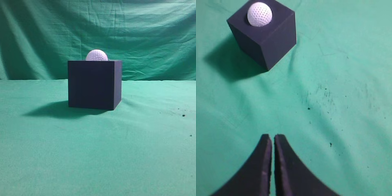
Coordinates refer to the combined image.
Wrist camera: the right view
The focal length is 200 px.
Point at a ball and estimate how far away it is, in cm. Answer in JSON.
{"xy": [259, 14], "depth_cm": 31.4}
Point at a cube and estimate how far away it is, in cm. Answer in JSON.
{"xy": [264, 35], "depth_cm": 31.2}
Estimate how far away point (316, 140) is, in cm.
31.5
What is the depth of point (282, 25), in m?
0.320
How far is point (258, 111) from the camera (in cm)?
34.8
